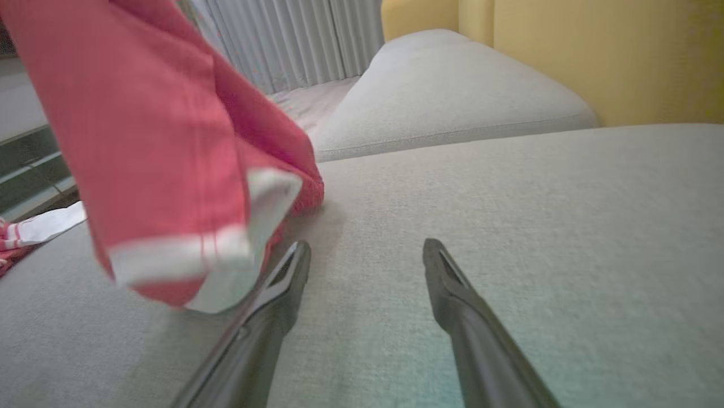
Prompt: If I'm looking through this camera, how far away is the spot at pixel <331, 355>?
Response: 15.0 cm

Prompt: In this picture, how far from the camera is the spot at pixel <422, 102>?
Response: 56.4 cm

Prompt: I want to know how far the spot at pixel <561, 139> is from the camera.
Response: 29.7 cm

Prompt: Give me the direct distance from the spot at pixel <422, 102> to the spot at pixel <331, 355>.
Response: 54.2 cm

Prompt: Which lies at a shorter distance from the camera: the spot at pixel <308, 60> or the spot at pixel <655, 135>?
Response: The spot at pixel <655, 135>

Prompt: Estimate the distance between the camera and the spot at pixel <492, 151>.
Response: 30.4 cm

